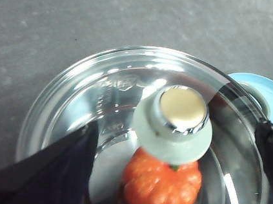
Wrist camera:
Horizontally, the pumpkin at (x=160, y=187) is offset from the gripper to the left.
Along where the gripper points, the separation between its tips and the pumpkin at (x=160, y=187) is 10.8 cm.
